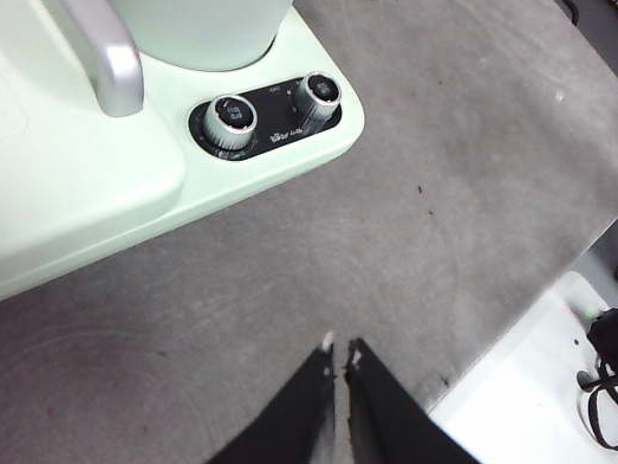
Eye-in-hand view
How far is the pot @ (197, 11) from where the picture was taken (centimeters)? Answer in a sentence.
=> The distance from the camera to the pot @ (197, 11) is 34.2 cm.
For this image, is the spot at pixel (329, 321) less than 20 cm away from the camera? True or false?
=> false
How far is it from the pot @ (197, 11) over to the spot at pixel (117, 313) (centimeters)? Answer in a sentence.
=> The 3D distance between the pot @ (197, 11) and the spot at pixel (117, 313) comes to 19.6 cm.
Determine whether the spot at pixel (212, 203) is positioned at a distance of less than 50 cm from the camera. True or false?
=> true
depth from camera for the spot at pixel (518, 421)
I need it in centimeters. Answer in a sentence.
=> The camera's distance to the spot at pixel (518, 421) comes out to 43.4 cm.
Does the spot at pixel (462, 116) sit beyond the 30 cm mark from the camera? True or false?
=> true
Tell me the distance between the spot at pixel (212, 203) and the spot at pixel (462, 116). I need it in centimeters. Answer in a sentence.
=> The Euclidean distance from the spot at pixel (212, 203) to the spot at pixel (462, 116) measures 35.9 cm.
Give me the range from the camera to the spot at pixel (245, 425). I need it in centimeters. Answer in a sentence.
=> The depth of the spot at pixel (245, 425) is 34.8 cm.
